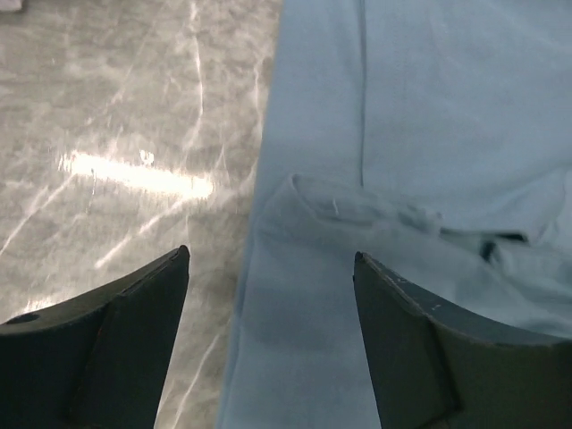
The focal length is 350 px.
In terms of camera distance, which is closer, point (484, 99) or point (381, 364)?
point (381, 364)

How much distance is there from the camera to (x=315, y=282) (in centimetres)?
21.3

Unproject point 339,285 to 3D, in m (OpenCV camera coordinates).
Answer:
(0.033, 0.042, 0.213)

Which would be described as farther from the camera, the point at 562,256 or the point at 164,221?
the point at 562,256

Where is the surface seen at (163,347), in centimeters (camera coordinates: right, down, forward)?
(-4.2, 4.5, 12.0)

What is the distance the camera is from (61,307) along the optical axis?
0.086 meters

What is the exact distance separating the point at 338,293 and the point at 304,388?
0.062 metres

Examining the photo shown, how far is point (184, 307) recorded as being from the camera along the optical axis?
0.659 ft

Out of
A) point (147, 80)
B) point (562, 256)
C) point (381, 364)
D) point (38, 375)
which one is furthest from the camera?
point (562, 256)

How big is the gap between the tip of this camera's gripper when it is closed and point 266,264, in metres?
0.061

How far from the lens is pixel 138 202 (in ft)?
0.641

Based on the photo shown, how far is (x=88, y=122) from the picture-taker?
0.190 m

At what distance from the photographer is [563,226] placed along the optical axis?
23.7 cm

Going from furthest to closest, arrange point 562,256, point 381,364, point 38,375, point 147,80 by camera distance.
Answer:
point 562,256 > point 147,80 > point 381,364 > point 38,375

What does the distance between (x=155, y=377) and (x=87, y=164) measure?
13.0 cm

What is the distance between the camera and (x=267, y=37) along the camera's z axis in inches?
8.16

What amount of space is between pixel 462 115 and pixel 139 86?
204mm

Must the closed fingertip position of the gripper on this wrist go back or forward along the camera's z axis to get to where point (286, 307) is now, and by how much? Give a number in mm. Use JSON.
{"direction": "forward", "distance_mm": 63}

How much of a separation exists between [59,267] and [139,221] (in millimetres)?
49

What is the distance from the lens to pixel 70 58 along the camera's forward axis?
0.188 meters

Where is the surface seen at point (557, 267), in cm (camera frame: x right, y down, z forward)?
(17.5, 3.3, 22.2)

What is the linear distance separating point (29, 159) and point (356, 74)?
0.633ft

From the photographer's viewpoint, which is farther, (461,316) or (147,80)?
(147,80)

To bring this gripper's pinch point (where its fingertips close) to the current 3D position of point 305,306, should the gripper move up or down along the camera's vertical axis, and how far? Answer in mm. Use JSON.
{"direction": "down", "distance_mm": 37}

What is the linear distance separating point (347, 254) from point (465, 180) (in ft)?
0.324

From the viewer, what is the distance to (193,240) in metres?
0.201

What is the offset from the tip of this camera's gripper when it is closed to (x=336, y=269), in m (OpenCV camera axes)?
(0.037, 0.014, 0.061)
